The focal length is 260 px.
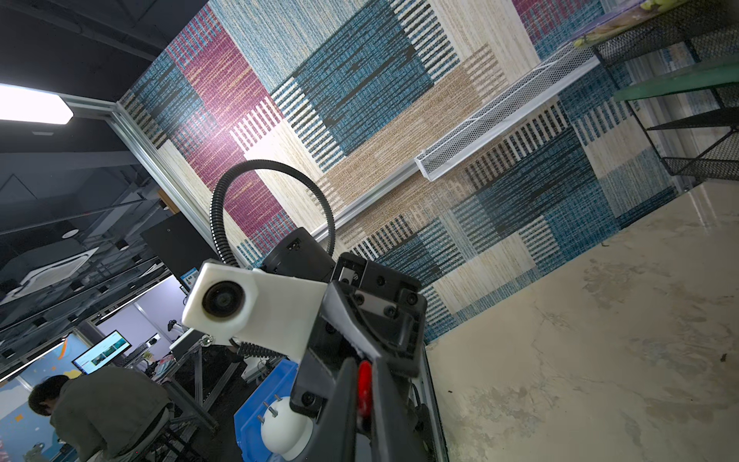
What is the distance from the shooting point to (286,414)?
0.661m

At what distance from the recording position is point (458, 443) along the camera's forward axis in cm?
45.5

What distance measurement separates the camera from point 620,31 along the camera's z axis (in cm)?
35.9

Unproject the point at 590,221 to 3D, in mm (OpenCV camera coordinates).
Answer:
(564, -17, 649)

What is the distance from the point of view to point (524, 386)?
1.509 ft

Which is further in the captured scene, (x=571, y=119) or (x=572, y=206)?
(x=572, y=206)

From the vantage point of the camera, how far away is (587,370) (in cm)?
41.9

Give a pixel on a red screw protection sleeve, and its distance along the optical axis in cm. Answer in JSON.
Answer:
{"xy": [364, 383], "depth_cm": 8.8}

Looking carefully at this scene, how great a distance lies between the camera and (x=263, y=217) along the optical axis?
0.690 m

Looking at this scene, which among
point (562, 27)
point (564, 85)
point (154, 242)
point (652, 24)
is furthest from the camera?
point (154, 242)

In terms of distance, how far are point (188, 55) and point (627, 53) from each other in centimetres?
86.7

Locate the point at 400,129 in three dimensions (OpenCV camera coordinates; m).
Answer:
(0.084, -0.221, 0.620)

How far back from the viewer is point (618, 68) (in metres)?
0.554

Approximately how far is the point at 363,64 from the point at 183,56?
41.9 centimetres

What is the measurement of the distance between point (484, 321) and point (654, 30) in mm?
557

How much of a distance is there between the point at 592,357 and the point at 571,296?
139 mm

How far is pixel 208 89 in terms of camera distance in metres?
0.615

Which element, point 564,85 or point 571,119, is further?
point 571,119
